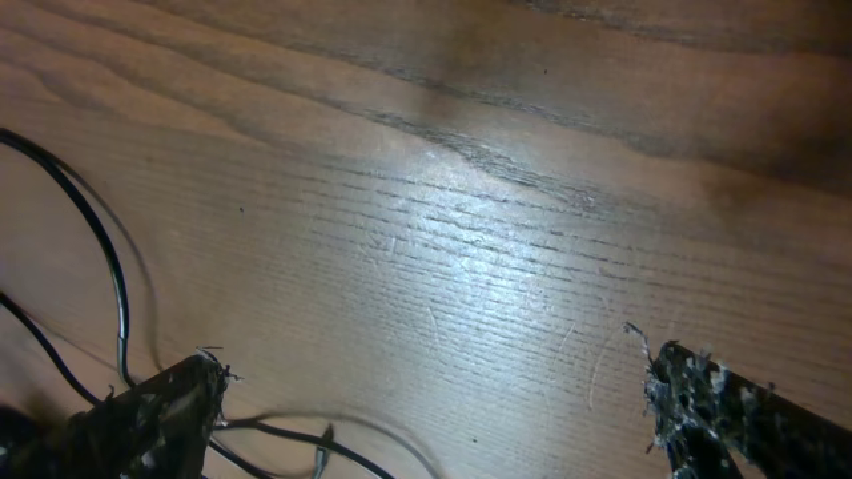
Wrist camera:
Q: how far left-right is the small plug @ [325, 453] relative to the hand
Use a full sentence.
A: The horizontal offset in the image from the tool tip to the small plug @ [325, 453] is 5.8 centimeters to the left.
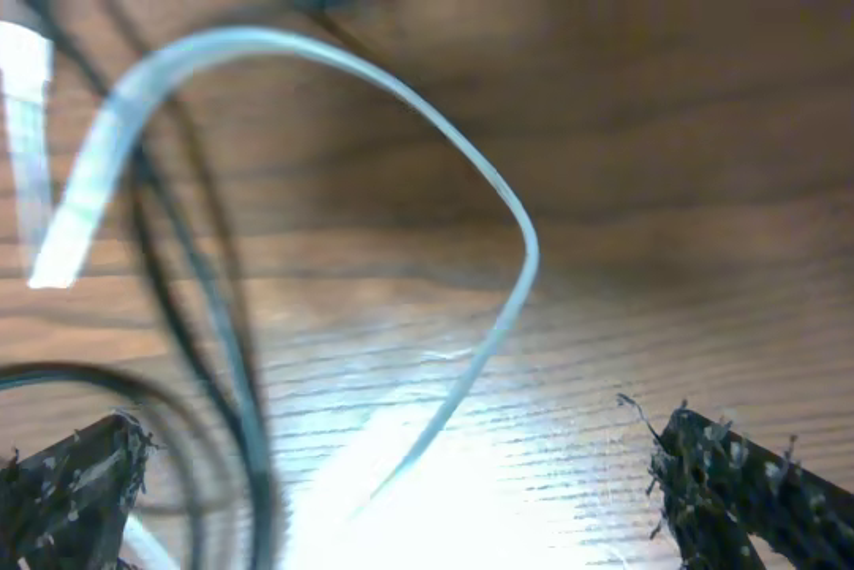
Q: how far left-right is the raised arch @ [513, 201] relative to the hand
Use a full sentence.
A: The horizontal offset in the image from the tool tip to the raised arch @ [513, 201] is 3.6 centimeters to the right.
